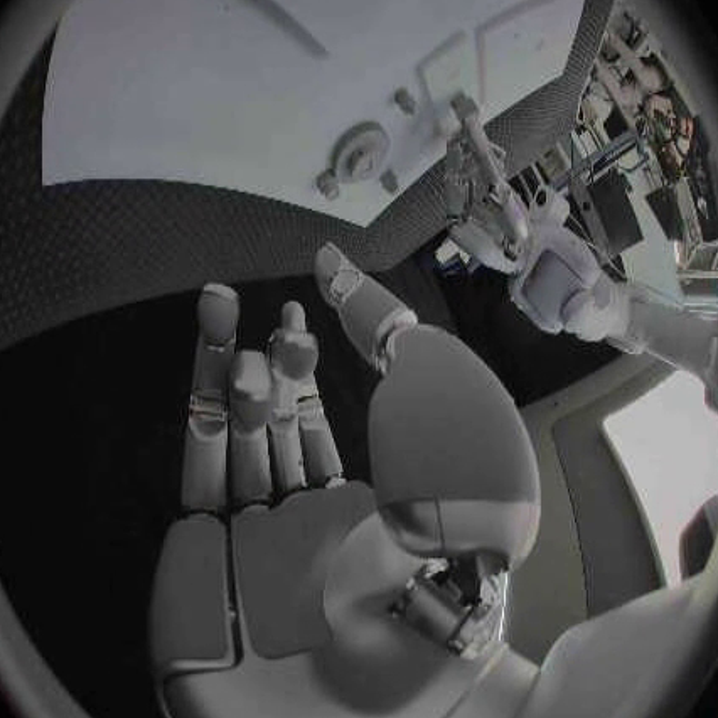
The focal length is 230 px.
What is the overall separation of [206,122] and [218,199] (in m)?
0.067

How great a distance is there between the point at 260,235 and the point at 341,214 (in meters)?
0.115

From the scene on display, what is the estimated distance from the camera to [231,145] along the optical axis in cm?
11.4

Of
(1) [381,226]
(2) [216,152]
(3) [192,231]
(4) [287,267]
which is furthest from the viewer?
(1) [381,226]

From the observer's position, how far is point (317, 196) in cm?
22.3

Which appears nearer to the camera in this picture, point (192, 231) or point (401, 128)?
point (192, 231)

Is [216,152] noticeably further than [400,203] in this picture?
No

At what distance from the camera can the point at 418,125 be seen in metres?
0.191

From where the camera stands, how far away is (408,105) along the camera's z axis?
5.64 inches

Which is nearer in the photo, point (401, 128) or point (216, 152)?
point (216, 152)

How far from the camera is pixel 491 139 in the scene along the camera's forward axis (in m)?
0.276

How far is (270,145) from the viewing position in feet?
0.440

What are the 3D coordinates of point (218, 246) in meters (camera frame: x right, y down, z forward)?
(-0.146, -0.094, 0.197)

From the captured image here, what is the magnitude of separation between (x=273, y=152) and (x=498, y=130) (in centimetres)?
35.3

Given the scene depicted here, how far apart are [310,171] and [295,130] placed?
0.160 feet

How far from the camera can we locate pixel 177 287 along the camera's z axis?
0.654 ft

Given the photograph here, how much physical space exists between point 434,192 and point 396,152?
194 millimetres

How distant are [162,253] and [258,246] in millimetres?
115

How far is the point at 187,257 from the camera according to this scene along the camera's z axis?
17.7 centimetres

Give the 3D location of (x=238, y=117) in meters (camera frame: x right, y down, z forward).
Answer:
(-0.075, -0.124, 0.099)

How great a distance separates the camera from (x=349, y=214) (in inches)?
11.79

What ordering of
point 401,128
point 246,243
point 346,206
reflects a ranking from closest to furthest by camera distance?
1. point 401,128
2. point 246,243
3. point 346,206

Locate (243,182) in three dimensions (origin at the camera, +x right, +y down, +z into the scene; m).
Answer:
(-0.093, -0.116, 0.149)
